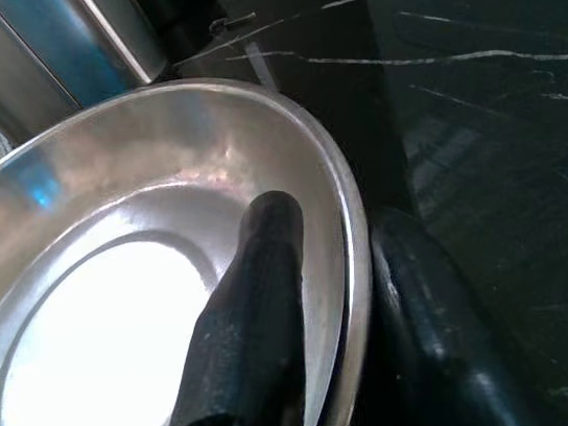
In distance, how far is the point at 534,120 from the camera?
0.14 m

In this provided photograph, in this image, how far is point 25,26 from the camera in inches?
7.70

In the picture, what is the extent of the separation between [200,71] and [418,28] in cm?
12.2

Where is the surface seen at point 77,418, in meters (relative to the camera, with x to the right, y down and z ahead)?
(-0.064, 0.064, 0.128)

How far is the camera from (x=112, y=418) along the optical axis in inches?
4.89

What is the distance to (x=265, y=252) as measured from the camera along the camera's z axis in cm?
7.4

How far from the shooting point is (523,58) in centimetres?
15.6

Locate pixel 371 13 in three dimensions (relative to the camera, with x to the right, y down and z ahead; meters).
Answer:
(0.046, -0.106, 0.219)

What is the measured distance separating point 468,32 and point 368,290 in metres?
0.15

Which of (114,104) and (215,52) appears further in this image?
(215,52)

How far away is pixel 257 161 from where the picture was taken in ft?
0.49

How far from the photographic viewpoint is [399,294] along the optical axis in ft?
0.23

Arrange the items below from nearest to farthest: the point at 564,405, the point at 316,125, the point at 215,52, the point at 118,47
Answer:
the point at 564,405 < the point at 316,125 < the point at 118,47 < the point at 215,52

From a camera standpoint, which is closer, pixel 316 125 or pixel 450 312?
pixel 450 312

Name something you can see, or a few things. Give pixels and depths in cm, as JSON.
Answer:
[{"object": "plate", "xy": [98, 302], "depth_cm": 15.7}]

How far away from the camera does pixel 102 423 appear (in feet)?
0.41

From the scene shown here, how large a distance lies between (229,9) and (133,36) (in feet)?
0.30

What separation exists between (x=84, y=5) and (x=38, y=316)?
153 millimetres
